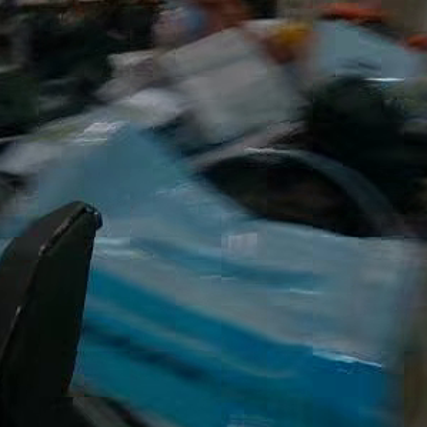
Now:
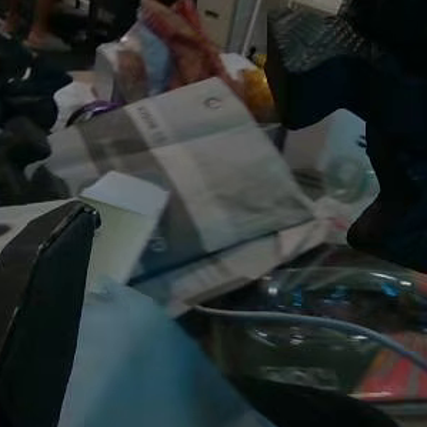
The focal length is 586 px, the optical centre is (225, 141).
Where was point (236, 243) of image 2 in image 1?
[236, 136]
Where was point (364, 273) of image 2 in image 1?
hidden
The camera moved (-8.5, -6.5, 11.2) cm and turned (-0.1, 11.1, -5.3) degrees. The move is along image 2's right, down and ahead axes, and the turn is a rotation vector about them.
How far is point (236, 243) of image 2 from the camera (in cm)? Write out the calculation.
Match in image 1: (236, 136)
Lens distortion: small
With the camera's turn undone = (236, 136) rotated by (0.1, -11.1, 5.3) degrees = (122, 131)
Parallax in x = 122 - 236 = -114 px
Pixels from centre = 122 - 225 = -103 px
Depth = (focal length · move right - pixels from centre · move ahead) / parallax = (586 · (-8.5) - (-103) · 11.2) / (-114) = (-4981 - (-1153.6)) / (-114) = -3827.4 / (-114) = 33.6 cm
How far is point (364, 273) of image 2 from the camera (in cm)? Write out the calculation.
Match in image 1: hidden, so can't triangulate
Estimated depth ≈ 33.7 cm
